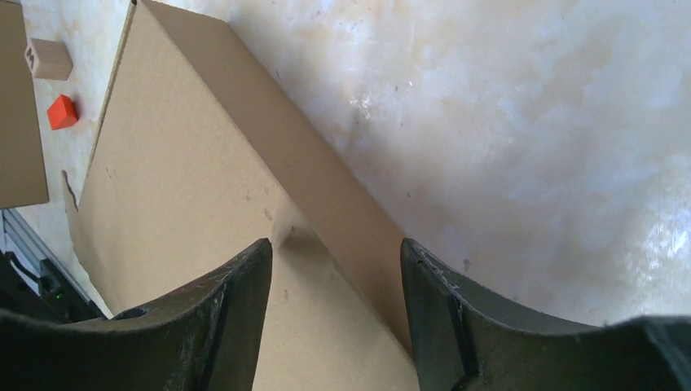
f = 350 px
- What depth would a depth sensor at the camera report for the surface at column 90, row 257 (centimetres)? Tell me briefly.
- Approximately 29.4cm.
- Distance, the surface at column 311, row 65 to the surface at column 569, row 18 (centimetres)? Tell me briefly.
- ~12.8cm
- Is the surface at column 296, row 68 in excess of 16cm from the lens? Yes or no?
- Yes
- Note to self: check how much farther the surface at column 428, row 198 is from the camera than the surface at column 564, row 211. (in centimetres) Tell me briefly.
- Roughly 3.3cm.
